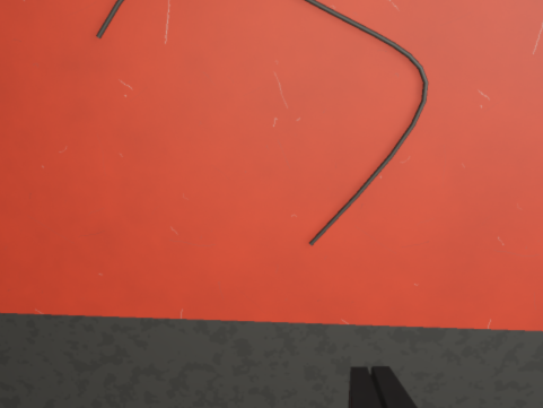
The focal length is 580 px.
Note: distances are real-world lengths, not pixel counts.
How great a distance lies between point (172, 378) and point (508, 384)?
0.795 ft

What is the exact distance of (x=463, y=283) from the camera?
1.278ft

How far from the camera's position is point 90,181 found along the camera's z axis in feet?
1.210

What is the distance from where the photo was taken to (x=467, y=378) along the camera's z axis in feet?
1.359

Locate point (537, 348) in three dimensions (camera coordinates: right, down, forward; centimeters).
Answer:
(18.6, 10.1, 40.6)

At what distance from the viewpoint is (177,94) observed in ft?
1.150

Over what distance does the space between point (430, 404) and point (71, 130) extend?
1.025 feet

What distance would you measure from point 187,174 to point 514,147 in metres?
0.201

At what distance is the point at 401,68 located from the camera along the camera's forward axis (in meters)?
0.345

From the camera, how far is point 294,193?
1.215 ft

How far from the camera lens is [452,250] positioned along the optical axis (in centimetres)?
38.2

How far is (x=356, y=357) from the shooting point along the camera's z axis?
0.410m

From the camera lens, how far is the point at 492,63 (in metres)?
0.344

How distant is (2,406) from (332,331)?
0.252m

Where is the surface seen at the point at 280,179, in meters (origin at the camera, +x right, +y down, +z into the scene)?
(0.006, -0.016, 0.367)

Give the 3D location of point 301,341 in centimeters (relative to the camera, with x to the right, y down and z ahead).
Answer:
(2.1, 9.7, 40.6)
